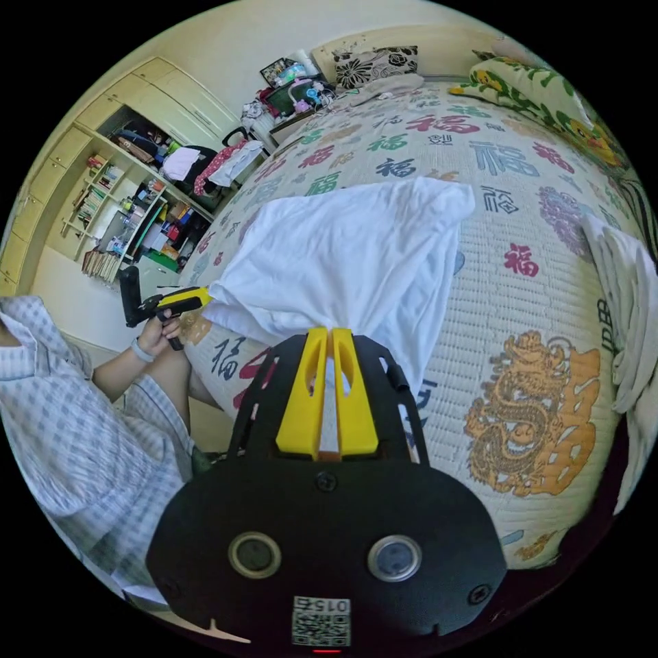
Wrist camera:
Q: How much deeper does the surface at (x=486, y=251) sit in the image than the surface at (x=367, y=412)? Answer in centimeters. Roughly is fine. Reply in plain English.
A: Something like 12 centimetres.
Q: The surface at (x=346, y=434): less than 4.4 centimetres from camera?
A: No
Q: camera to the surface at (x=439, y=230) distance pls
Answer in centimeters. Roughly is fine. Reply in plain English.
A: 21 centimetres from the camera.
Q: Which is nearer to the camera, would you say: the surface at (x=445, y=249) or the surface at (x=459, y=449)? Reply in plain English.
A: The closer one is the surface at (x=459, y=449).
